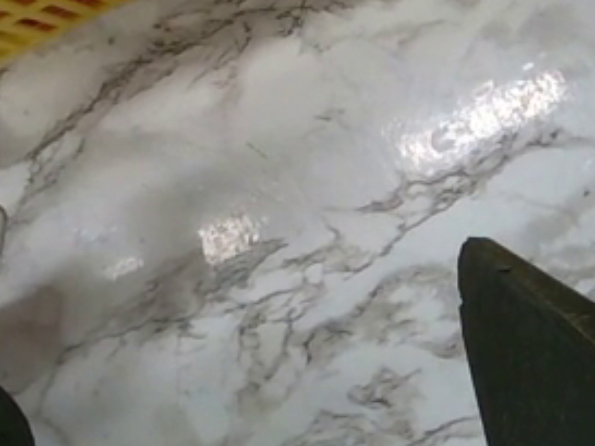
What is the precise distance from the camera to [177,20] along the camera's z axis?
0.441 meters

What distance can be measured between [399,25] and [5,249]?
0.784 feet

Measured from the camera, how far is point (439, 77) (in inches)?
16.47

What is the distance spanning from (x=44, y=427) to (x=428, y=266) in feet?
0.707

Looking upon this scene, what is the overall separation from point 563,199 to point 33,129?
0.274 m

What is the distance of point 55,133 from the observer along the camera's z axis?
452 millimetres

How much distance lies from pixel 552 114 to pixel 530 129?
1.2 cm

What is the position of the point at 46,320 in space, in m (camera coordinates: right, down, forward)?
(-0.133, 0.051, 0.452)

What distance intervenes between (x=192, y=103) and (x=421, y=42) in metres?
0.120

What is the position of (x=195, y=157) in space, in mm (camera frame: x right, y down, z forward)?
(-53, -34, 439)

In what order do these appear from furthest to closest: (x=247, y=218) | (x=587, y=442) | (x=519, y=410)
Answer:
1. (x=247, y=218)
2. (x=519, y=410)
3. (x=587, y=442)

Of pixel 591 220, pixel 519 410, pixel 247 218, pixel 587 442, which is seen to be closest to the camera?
pixel 587 442

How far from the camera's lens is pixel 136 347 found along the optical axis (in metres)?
0.443

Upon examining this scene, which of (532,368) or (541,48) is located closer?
(532,368)

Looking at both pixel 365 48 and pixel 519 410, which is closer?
pixel 519 410

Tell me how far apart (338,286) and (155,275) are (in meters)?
0.094

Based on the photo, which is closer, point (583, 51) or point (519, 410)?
point (519, 410)

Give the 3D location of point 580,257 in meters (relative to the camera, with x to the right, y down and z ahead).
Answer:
(0.131, 0.015, 0.407)

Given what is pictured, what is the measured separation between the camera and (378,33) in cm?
42.3

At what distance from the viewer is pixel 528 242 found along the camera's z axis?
411mm

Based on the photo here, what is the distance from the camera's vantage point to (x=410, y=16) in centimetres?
42.1

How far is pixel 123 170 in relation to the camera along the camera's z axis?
0.445 metres

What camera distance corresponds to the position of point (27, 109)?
0.455 m
